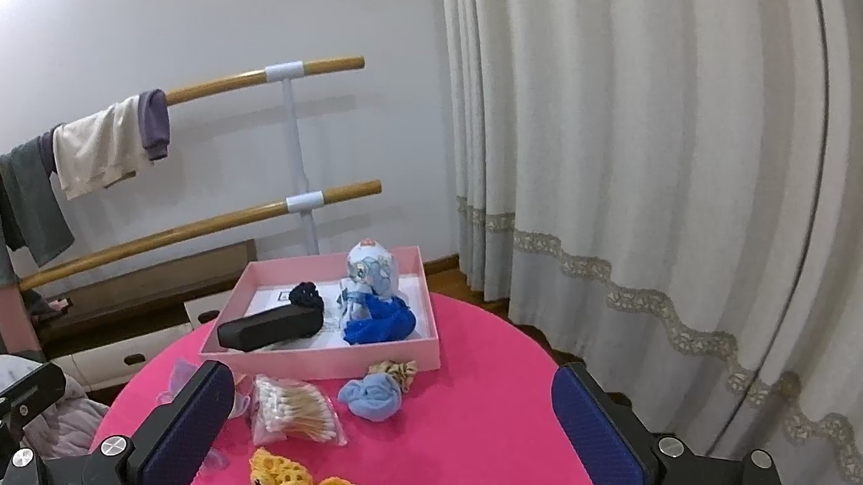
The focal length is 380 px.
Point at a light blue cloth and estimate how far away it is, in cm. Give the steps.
Position in the image: (372, 397)
Edges: (355, 415), (390, 376)
Size in the image = sqrt((390 - 355)**2 + (415 - 376)**2) = 52 px
Actual size ~ 5.2 cm
Depth = focal length * actual size / size in the image = 380 * 5.2 / 52 = 38.0 cm
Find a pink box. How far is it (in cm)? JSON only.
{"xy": [321, 356], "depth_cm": 41.0}
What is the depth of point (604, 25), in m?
0.782
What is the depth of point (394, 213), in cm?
185.7
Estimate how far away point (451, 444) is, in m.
0.330
